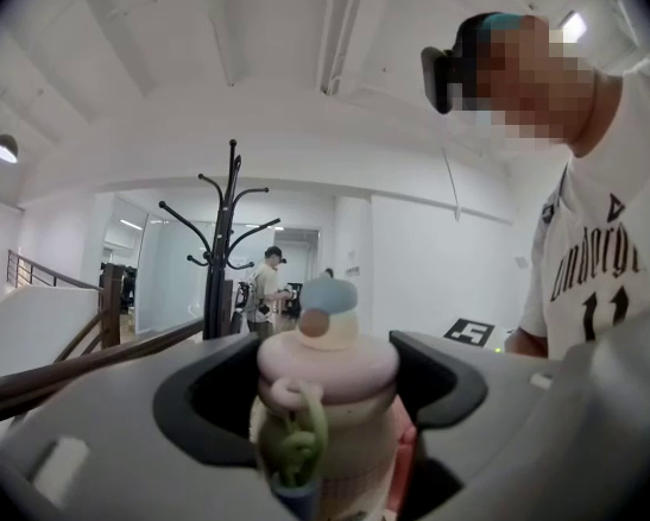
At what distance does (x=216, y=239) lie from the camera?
1.696 ft

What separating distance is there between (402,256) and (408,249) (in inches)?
3.83

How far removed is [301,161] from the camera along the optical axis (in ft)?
4.954

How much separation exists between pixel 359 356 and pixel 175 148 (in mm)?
2398

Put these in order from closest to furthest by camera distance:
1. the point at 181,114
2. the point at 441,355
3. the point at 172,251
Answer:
the point at 441,355, the point at 181,114, the point at 172,251

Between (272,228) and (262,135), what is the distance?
2047mm

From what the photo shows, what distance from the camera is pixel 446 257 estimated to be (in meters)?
1.650

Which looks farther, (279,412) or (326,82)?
(326,82)

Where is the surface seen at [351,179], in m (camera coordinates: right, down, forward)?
(0.244, -0.749, 1.544)

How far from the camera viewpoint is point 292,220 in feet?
11.158

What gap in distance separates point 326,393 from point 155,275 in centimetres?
452.1

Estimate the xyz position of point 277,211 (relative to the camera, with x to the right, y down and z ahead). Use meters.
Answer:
(-0.937, -0.969, 3.373)

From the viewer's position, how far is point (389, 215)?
63.13 inches

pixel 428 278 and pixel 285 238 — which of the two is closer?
pixel 428 278

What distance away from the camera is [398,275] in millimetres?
1557

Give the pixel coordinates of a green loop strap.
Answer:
(292, 440)

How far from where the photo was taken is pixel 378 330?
1484 mm

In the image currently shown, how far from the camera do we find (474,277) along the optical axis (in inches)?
66.54
